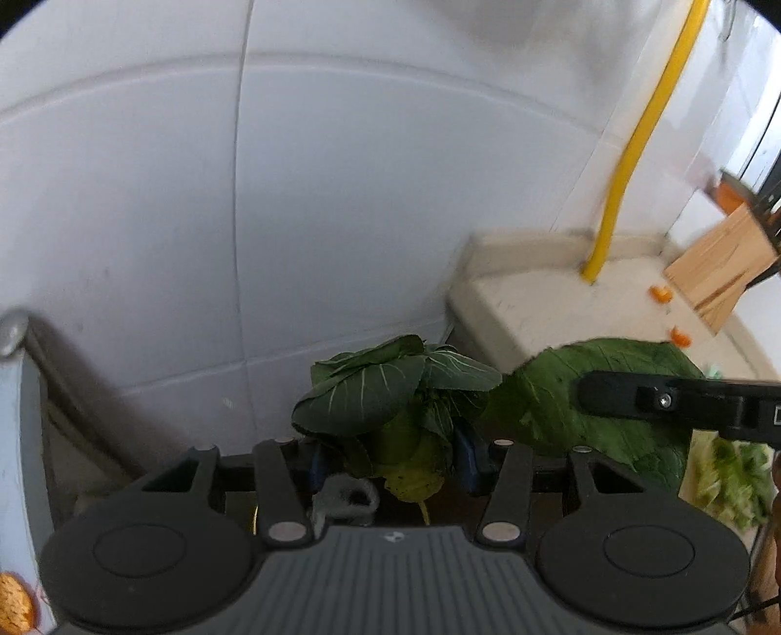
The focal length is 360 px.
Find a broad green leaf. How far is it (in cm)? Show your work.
Location: (364, 400)
Endpoints: (292, 415), (416, 388)
Apparent size = sqrt((416 - 292)^2 + (415 - 388)^2) = 127 px
Physical size: about 4.1 cm
Distance = focal length * physical size / apparent size = 360 * 4.1 / 127 = 11.6 cm
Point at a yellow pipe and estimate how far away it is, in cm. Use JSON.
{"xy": [647, 122], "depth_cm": 26.4}
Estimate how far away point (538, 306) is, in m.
0.325
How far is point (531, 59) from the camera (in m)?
0.177
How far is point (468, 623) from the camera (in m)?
0.038
